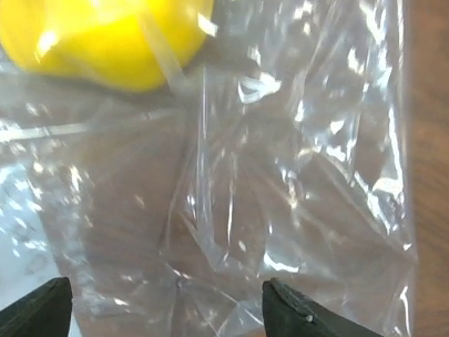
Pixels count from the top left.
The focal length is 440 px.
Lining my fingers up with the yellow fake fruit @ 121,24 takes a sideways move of 15 mm left.
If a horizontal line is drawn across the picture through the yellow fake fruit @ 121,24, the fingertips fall below it.
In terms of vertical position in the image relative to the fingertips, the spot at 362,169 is further up.
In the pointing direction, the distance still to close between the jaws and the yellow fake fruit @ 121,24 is 65 mm.
